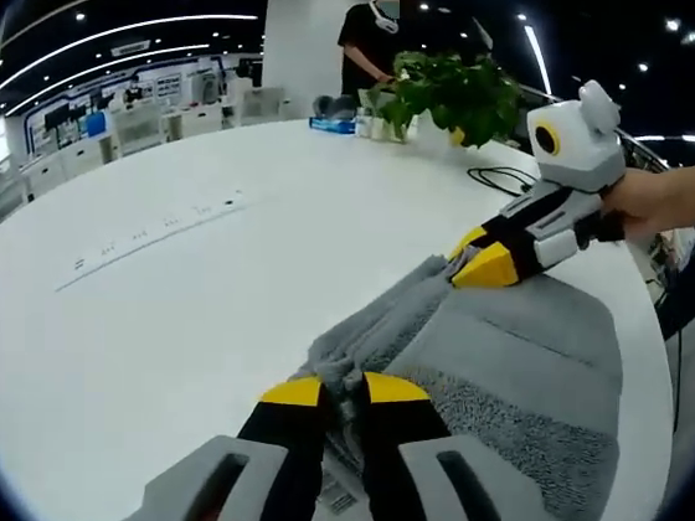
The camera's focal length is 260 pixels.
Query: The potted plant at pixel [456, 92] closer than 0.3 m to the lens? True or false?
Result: False.
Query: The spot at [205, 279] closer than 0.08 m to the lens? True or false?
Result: False.
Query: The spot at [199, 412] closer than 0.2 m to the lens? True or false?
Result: True.
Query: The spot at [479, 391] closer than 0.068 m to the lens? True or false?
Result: False.
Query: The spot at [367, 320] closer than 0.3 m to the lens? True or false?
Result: True.
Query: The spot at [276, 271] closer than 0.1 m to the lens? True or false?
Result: False.
